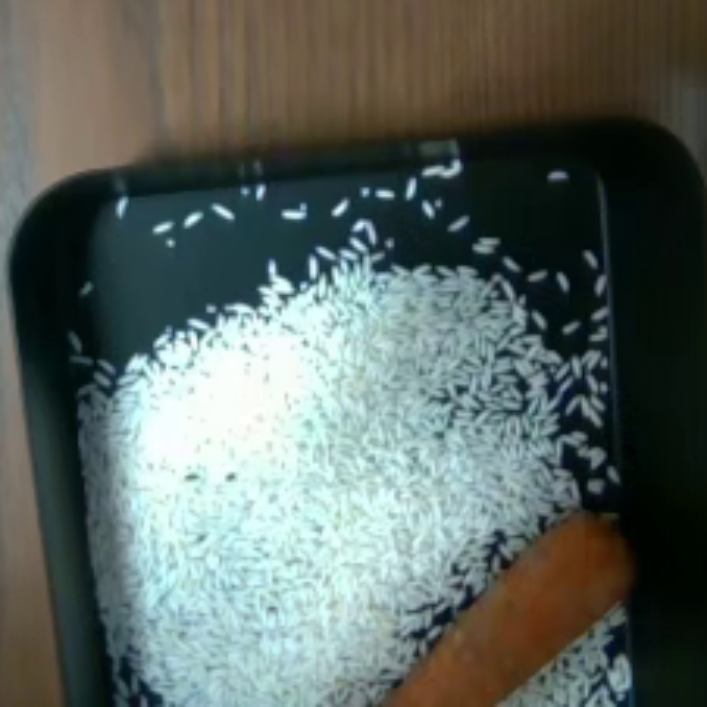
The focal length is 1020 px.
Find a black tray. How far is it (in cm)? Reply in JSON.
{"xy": [620, 208], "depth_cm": 30.7}
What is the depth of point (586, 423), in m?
0.319
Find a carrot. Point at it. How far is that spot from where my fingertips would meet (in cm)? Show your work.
Where the fingertips would meet: pixel (232, 612), depth: about 9.5 cm
Carrot: pixel (564, 580), depth: about 30.0 cm
Ahead = object depth - fingertip depth = 30.0 - 9.5 = 20.5 cm
Right of the fingertips: about 9.6 cm
Down from the fingertips: about 6.3 cm
Total distance = sqrt(ahead^2 + right^2 + down^2) = sqrt(20.5^2 + 9.6^2 + 6.3^2) = 23.5 cm
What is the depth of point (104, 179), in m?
0.291
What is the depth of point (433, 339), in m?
0.310
